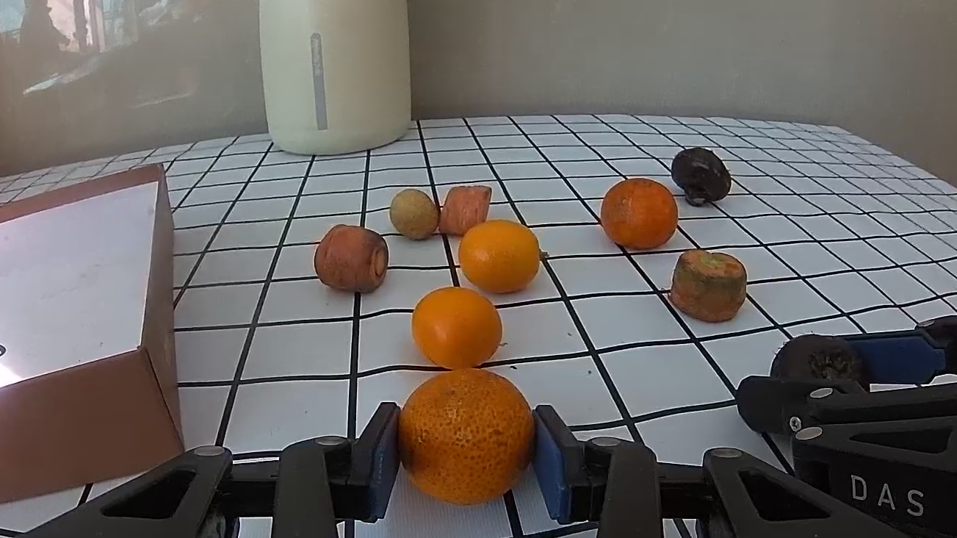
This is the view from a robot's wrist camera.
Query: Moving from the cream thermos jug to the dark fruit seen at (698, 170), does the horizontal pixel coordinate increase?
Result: yes
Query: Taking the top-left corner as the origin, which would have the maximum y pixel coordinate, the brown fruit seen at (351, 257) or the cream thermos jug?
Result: the brown fruit
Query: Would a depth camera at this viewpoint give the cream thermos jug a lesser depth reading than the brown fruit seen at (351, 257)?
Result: no
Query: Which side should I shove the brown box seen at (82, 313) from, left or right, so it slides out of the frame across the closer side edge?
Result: right
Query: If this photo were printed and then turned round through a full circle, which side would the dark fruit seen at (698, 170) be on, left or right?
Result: right
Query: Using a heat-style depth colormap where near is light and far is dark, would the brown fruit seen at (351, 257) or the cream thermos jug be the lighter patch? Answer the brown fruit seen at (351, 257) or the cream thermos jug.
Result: the brown fruit
